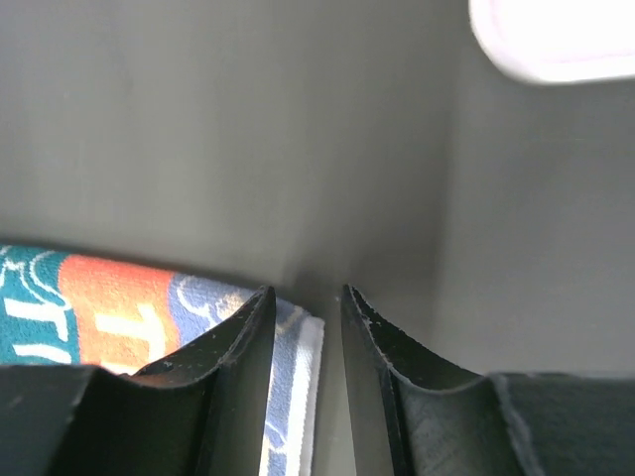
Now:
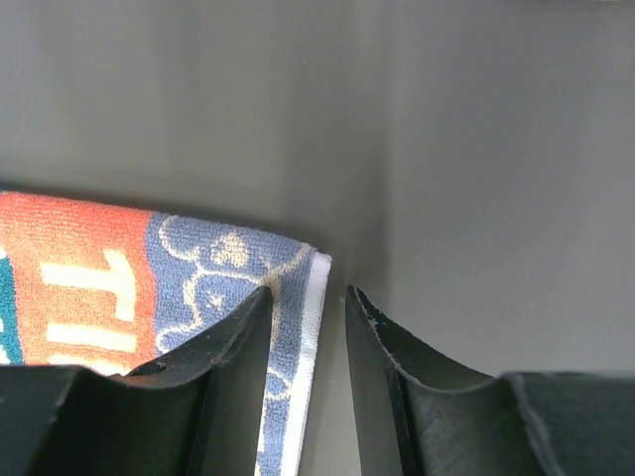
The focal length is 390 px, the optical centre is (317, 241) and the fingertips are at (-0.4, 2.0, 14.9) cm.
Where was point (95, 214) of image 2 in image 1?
[131, 275]
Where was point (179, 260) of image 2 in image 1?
[194, 315]
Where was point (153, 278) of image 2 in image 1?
[176, 330]
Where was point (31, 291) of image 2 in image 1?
[88, 335]
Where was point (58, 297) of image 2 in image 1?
[107, 341]
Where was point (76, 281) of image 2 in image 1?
[120, 329]
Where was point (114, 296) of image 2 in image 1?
[148, 343]
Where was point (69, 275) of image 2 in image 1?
[115, 324]
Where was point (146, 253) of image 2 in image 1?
[169, 308]
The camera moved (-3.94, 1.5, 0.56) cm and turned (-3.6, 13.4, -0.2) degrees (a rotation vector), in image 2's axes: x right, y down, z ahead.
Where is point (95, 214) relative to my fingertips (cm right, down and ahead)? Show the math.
Same point in image 1: (131, 275)
Lens distortion: small
Corrected for the turn = (131, 275) rotated by (3.6, -13.4, 0.2) degrees = (3, 253)
Disparity in x = 3 - 95 = -92 px
Pixels from centre = 3 - 317 = -314 px
Depth = (focal length * move right - pixels from centre * move ahead) / disparity = (390 * (-3.94) - (-314) * 0.56) / (-92) = (-1536.6 - (-175.84)) / (-92) = -1360.76 / (-92) = 14.8 cm
Right of the camera = (x - centre x) * depth / focal length = (95 - 317) * 14.8 / 390 = -8.4 cm
Down from the camera = (y - centre y) * depth / focal length = (214 - 241) * 14.8 / 390 = -1.0 cm
Offset = (right, down, depth) - fingertips = (-8.4, -1.0, 14.8) - (-0.4, 2.0, 14.9) = (-8.0, -3.0, -0.1) cm
Would closing now pinch that exact spot? no
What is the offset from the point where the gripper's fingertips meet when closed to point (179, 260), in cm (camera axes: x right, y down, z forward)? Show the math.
Same point in image 1: (194, 315)
Lens distortion: small
Corrected for the turn = (194, 315) rotated by (3.6, -13.4, 0.2) degrees = (85, 296)
Disparity in x = 85 - 179 = -94 px
Pixels from centre = 85 - 317 = -232 px
Depth = (focal length * move right - pixels from centre * move ahead) / disparity = (390 * (-3.94) - (-232) * 0.56) / (-94) = (-1536.6 - (-129.92)) / (-94) = -1406.68 / (-94) = 15.0 cm
Right of the camera = (x - centre x) * depth / focal length = (179 - 317) * 15.0 / 390 = -5.3 cm
Down from the camera = (y - centre y) * depth / focal length = (260 - 241) * 15.0 / 390 = 0.7 cm
Offset = (right, down, depth) - fingertips = (-5.3, 0.7, 15.0) - (-0.4, 2.0, 14.9) = (-4.9, -1.3, 0.1) cm
Would closing now pinch that exact spot? maybe
